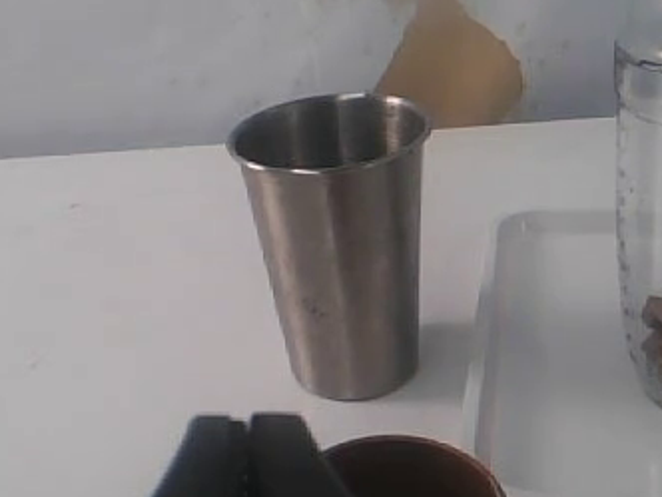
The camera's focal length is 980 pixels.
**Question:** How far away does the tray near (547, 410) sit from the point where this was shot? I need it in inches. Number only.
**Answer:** 16.7

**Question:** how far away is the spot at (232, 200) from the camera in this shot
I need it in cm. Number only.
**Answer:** 64.3

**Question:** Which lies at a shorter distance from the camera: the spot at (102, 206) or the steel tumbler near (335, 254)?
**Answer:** steel tumbler near (335, 254)

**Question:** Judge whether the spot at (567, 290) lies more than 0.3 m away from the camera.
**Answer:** yep

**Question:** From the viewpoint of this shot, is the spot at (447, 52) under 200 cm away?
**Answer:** yep

